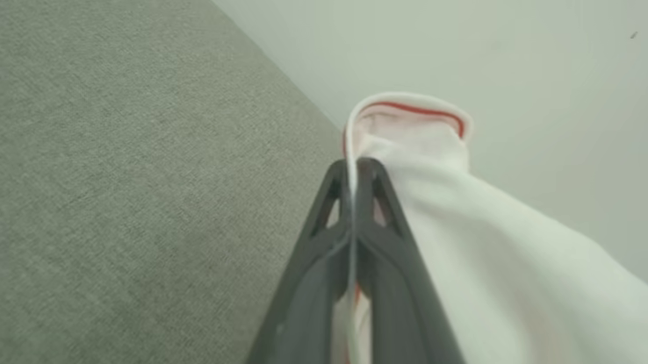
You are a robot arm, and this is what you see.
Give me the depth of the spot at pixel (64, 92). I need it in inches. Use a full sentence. The estimated depth of the spot at pixel (64, 92) from the camera is 8.4 inches.
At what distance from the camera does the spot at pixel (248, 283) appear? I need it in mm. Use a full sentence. Seen from the camera, the spot at pixel (248, 283) lies at a depth of 213 millimeters.
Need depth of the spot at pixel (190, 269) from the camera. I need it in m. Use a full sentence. The z-distance from the camera to the spot at pixel (190, 269) is 0.196 meters.
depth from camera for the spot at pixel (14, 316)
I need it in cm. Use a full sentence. The distance between the lens and the spot at pixel (14, 316) is 14.1 centimeters.
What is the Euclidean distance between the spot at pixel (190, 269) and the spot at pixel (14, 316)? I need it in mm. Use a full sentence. Measured in 3D, the distance from the spot at pixel (190, 269) to the spot at pixel (14, 316) is 68 millimeters.
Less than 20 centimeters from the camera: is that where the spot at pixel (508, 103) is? No
